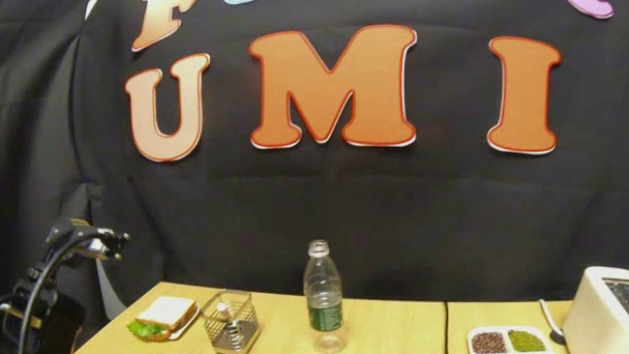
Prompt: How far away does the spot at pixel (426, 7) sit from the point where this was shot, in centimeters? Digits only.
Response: 51.7

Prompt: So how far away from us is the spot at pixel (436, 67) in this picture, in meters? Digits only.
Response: 0.533

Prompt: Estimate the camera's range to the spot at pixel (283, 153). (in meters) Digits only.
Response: 0.628

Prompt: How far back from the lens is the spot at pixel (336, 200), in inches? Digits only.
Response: 24.6

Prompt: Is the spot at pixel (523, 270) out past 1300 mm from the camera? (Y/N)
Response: N

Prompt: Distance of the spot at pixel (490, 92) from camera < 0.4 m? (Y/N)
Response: N

